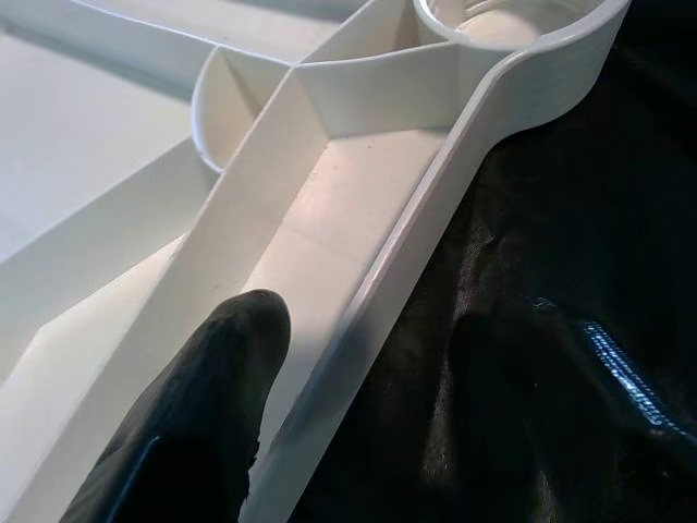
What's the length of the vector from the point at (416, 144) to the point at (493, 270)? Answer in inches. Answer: 2.2 in.
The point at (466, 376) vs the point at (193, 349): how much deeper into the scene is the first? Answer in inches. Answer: 1.1 in.
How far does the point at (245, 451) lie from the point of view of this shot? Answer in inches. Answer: 2.7 in.
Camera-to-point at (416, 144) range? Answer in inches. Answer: 5.9 in.
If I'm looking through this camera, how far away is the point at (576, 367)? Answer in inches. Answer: 2.7 in.
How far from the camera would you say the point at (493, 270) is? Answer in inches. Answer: 4.7 in.
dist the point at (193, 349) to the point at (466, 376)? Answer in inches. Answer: 2.4 in.
